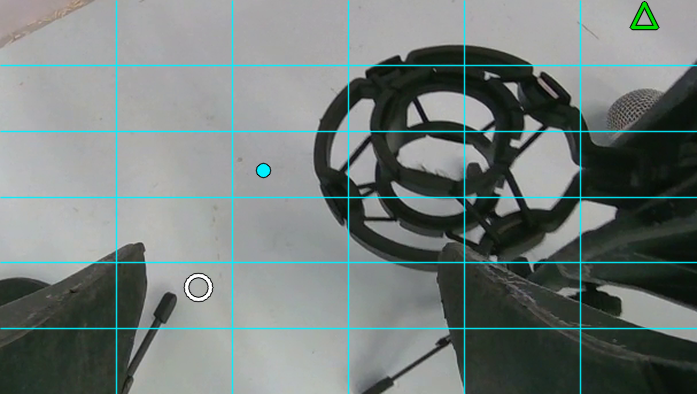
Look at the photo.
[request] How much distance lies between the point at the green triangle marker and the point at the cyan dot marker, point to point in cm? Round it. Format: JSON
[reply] {"value_cm": 38}
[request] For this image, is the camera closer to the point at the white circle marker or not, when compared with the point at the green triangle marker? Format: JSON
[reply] {"value": true}
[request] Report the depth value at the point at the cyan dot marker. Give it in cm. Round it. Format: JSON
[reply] {"value_cm": 41}
